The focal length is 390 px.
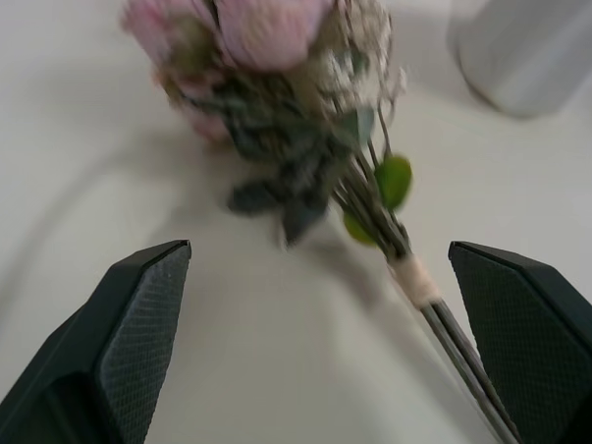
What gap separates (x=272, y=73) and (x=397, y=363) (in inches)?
5.00

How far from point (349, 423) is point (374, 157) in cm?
11.1

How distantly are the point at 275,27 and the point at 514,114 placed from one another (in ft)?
0.552

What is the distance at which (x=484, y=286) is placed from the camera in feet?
0.283

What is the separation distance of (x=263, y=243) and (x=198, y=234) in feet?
0.096

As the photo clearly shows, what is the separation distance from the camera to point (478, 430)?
0.153 m

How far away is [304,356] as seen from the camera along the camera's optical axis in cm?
15.8

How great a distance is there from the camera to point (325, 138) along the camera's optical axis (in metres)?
0.150

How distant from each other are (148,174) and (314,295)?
9.6 cm

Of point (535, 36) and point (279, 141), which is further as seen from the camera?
point (535, 36)

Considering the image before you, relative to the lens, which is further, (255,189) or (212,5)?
(255,189)

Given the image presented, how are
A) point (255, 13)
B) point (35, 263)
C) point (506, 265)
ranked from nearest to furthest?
point (506, 265), point (255, 13), point (35, 263)

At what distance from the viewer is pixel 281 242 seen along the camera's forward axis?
17.6cm

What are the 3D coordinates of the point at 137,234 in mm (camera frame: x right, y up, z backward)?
(-70, -5, -170)

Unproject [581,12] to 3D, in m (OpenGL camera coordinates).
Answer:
(0.132, 0.097, -0.176)

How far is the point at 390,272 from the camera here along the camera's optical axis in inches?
6.93

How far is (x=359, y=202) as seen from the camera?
16.6 cm

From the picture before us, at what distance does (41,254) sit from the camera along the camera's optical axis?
0.162 meters

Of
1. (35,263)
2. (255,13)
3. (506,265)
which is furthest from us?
(35,263)

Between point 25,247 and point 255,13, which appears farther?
point 25,247

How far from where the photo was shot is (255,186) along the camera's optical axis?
173 millimetres

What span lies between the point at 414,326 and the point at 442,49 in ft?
0.586

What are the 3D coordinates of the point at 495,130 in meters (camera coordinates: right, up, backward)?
(0.115, 0.053, -0.222)
